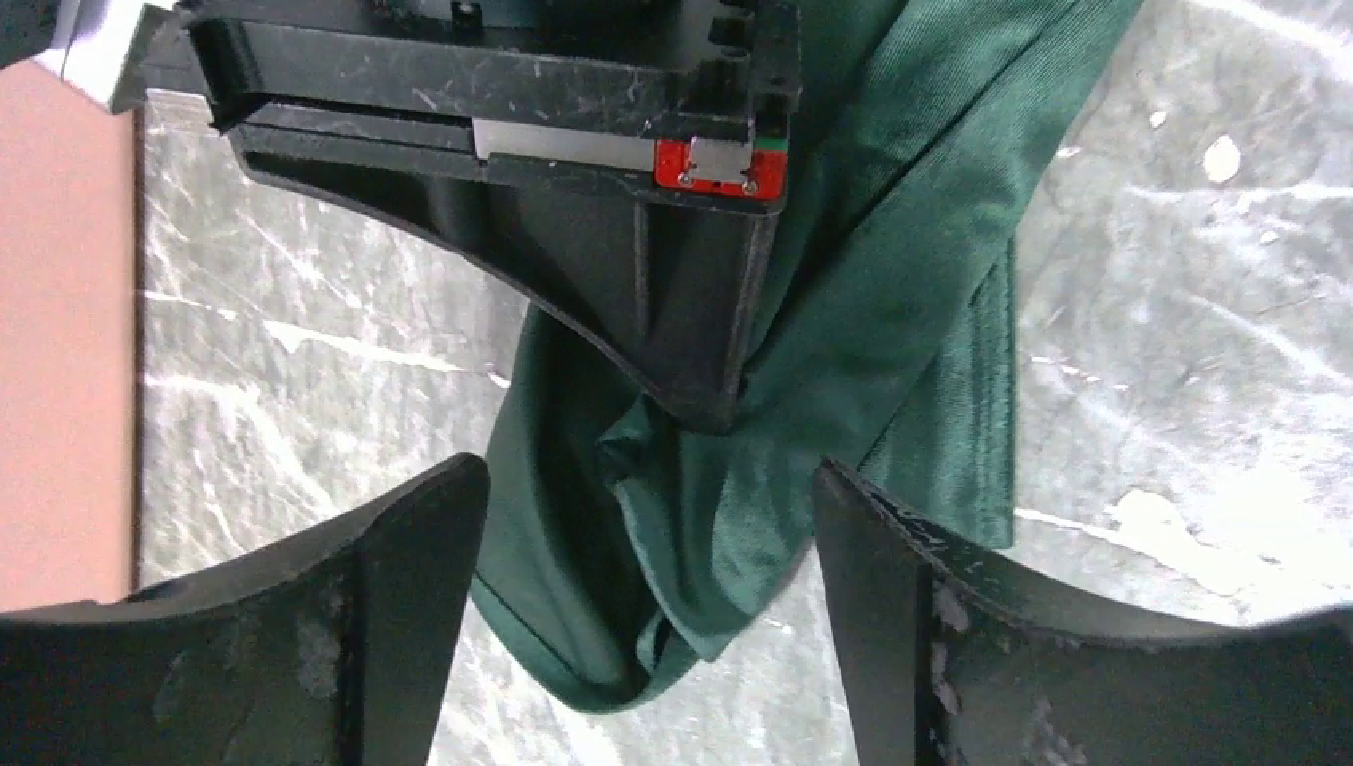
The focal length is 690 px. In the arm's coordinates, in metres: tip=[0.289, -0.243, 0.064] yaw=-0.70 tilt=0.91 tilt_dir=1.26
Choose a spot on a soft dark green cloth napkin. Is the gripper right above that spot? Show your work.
Soft dark green cloth napkin: at (645, 535)
Going straight down, the gripper lands at: (732, 438)
Error right in the image: about -0.017 m
Error up in the image: about -0.025 m
Image right, in the arm's axes = (cos(yaw), sin(yaw)) = (cos(-0.70), sin(-0.70)) = (0.765, -0.644)
Image up, in the arm's axes = (-sin(yaw), cos(yaw)) = (0.644, 0.765)
Move = error right * image right + error up * image up = -0.017 * (0.765, -0.644) + (-0.025) * (0.644, 0.765) = (-0.029, -0.008) m
New position = tip + move = (0.289, -0.243) + (-0.029, -0.008) = (0.260, -0.251) m
Length of the move = sqrt((-0.029)^2 + (-0.008)^2) = 0.030 m
Lined up (within 0.02 m)? 0.030 >= 0.02, so no
